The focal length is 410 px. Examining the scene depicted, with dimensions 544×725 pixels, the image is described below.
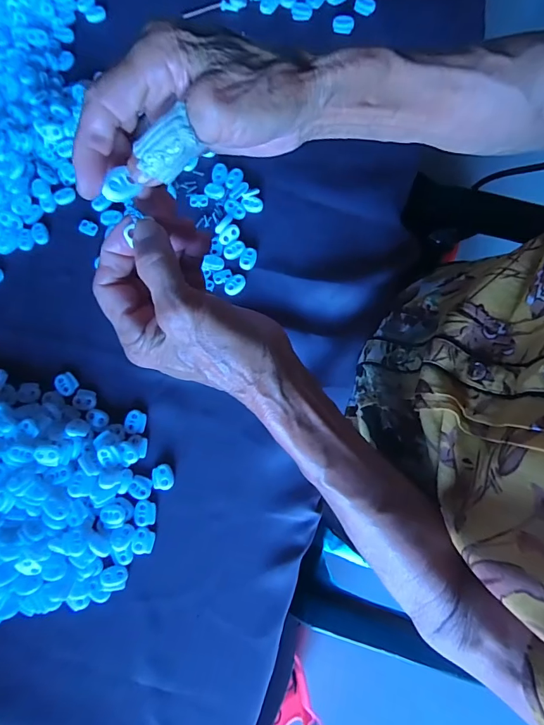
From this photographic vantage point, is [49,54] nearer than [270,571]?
No

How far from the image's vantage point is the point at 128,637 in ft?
1.122

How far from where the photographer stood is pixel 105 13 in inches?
18.77

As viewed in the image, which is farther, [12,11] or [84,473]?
[12,11]

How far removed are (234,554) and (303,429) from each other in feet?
0.584

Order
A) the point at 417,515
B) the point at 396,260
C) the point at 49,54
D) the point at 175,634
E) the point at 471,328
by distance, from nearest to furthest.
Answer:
the point at 417,515 < the point at 471,328 < the point at 175,634 < the point at 396,260 < the point at 49,54

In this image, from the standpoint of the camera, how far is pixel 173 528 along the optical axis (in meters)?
0.359

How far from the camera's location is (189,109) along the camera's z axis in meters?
0.189

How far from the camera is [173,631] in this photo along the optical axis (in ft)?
1.128

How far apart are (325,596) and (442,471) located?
0.616 feet

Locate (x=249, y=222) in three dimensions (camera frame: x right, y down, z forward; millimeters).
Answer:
(-22, -140, 416)

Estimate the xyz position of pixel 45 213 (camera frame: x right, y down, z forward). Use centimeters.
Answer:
(-23.1, -15.2, 42.9)

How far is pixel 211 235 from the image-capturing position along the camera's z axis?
0.417 meters

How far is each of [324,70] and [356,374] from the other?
223mm

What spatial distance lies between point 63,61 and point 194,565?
1.777 ft

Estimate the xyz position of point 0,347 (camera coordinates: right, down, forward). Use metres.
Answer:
(-0.262, -0.014, 0.402)

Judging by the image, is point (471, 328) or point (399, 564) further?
point (471, 328)

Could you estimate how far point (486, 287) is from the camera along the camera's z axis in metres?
0.305

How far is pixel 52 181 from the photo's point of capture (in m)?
0.432

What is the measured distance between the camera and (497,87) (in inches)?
10.08

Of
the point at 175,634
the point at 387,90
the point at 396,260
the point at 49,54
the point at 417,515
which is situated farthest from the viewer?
the point at 49,54

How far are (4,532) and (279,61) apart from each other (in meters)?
0.390
